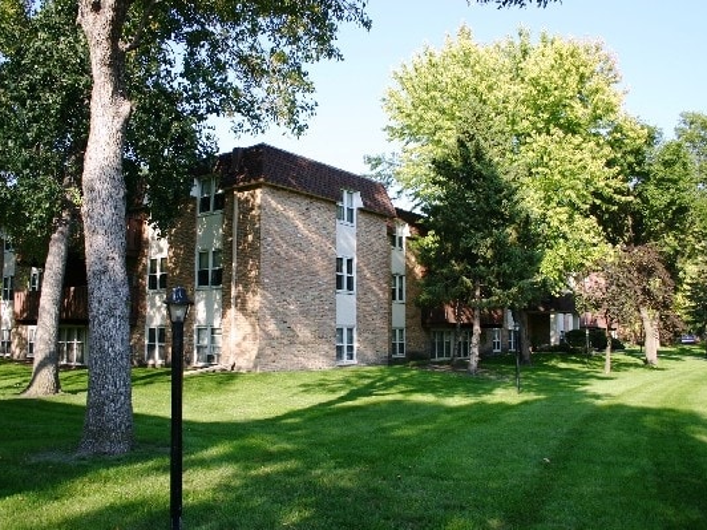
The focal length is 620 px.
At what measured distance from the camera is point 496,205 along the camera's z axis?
994 inches

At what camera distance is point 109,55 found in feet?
32.6

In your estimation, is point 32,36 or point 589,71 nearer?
point 32,36

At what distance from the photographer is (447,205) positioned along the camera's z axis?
84.5 ft

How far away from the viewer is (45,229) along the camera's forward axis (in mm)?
20428

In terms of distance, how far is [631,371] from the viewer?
98.0 feet

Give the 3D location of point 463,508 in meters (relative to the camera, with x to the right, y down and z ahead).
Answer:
(1.18, 2.63, 6.68)

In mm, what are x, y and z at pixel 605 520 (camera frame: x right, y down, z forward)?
(2621, 2655, 6436)

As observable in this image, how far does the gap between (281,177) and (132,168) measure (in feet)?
21.2

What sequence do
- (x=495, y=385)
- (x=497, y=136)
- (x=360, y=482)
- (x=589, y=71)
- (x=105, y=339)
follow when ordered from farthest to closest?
(x=589, y=71) → (x=497, y=136) → (x=495, y=385) → (x=105, y=339) → (x=360, y=482)

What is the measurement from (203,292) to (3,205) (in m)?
8.84

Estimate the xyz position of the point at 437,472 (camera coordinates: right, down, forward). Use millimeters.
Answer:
(1129, 2774, 8279)

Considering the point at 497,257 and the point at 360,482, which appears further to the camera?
the point at 497,257

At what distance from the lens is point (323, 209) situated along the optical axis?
93.1 feet

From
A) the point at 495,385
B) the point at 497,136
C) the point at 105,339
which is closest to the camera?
the point at 105,339

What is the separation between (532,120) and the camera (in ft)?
100

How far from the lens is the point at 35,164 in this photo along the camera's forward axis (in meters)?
19.3

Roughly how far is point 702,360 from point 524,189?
69.5ft

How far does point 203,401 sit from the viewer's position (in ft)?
56.7

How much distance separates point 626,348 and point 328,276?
3746cm

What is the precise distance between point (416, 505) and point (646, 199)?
34259 millimetres

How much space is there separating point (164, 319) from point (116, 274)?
20.2 metres

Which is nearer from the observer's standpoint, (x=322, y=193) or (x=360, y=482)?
(x=360, y=482)
